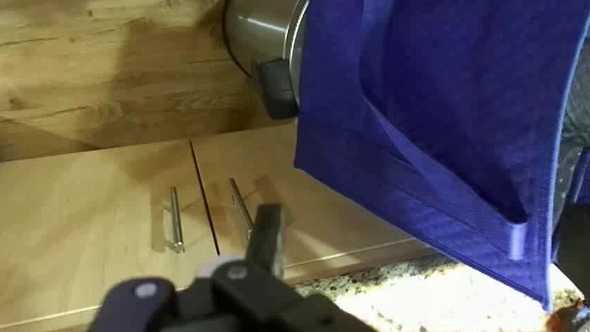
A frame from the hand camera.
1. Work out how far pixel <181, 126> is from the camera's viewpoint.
126.2 cm.
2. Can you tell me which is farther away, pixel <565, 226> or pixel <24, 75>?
Pixel <24, 75>.
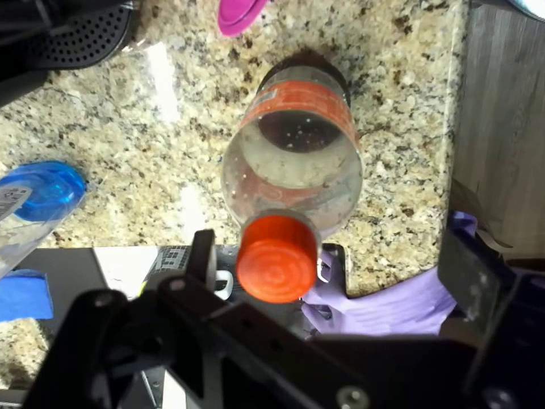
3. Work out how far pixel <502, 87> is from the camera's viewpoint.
113.9 cm.
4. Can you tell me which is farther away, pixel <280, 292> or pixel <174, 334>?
Pixel <280, 292>.
